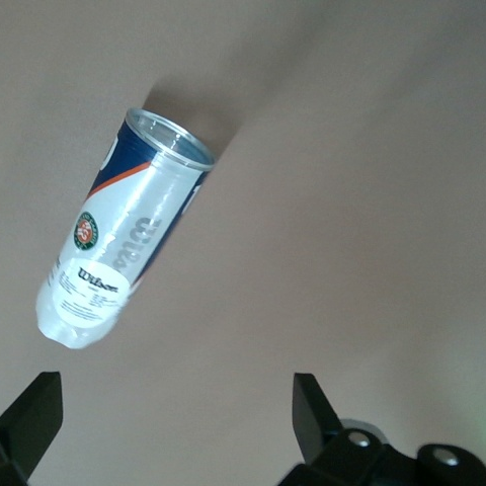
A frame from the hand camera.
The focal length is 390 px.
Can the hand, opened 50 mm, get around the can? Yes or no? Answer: no
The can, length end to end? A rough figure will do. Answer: 215 mm
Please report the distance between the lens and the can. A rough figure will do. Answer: 267 mm
